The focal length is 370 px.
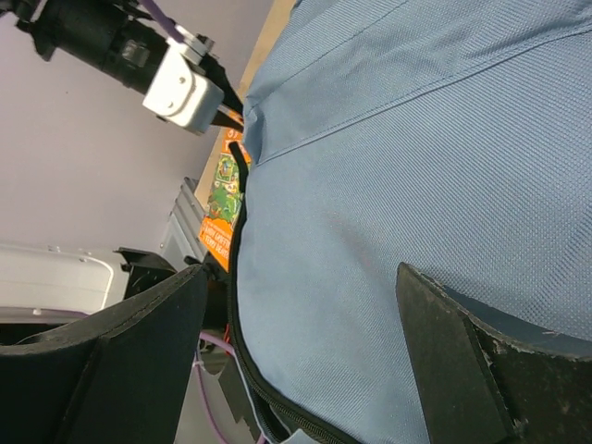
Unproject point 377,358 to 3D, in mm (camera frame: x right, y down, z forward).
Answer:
(37, 65, 180)

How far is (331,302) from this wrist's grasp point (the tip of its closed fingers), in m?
0.066

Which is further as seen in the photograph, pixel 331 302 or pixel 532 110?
pixel 331 302

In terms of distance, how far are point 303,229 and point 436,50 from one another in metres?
0.124

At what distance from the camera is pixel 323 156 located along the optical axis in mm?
229

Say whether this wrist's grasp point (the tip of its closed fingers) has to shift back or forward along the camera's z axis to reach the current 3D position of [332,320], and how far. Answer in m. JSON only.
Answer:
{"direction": "forward", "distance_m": 0.056}

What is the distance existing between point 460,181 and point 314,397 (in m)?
0.140

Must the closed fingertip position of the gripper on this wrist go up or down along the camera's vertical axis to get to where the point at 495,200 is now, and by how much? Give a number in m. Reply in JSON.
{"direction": "up", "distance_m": 0.029}

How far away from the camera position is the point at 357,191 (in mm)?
206

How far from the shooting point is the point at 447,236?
16.4cm

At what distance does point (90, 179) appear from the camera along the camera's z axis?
0.590 meters

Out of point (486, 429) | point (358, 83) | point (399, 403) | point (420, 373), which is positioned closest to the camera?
point (486, 429)

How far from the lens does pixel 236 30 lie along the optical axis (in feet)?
1.905

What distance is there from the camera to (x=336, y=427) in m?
0.192

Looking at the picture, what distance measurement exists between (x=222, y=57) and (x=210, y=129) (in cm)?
12.0

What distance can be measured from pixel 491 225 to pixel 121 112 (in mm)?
574

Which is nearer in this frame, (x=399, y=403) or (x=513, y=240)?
(x=513, y=240)

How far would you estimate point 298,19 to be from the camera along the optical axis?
22.8 centimetres

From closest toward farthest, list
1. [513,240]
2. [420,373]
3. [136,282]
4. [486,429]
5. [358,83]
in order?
[486,429], [420,373], [513,240], [358,83], [136,282]

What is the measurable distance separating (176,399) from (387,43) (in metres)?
0.184

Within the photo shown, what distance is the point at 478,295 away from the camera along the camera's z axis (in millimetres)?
150

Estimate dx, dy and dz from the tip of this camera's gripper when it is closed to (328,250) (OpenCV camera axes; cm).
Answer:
(1.6, -0.5, 6.7)

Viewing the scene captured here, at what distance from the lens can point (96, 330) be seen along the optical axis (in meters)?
0.079

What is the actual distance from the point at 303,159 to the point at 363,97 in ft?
0.191

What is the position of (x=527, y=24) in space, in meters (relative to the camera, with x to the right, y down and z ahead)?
(0.090, -0.081, 0.144)

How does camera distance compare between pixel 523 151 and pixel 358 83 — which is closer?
pixel 523 151

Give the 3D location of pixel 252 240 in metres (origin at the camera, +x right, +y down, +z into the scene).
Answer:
(-0.040, 0.010, 0.282)
